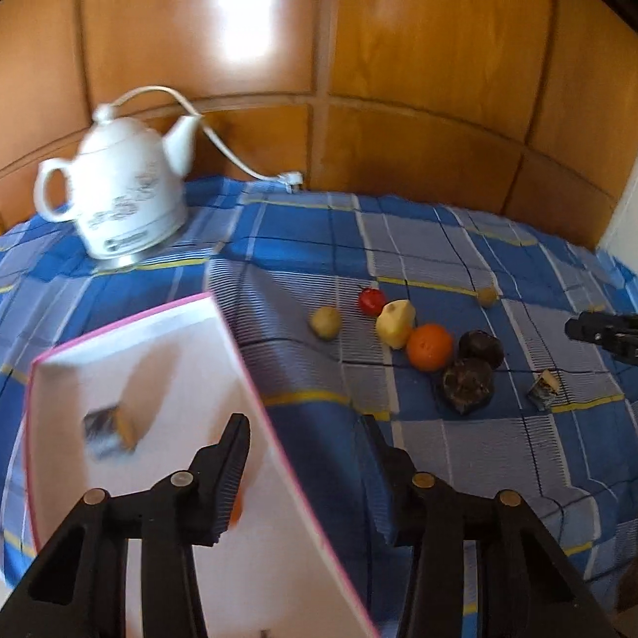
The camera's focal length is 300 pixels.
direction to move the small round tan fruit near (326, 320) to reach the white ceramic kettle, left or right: left
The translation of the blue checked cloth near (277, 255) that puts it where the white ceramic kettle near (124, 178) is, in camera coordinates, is 6 inches to the left, 3 inches up and 3 inches back.
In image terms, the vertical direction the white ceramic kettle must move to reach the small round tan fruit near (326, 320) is down.
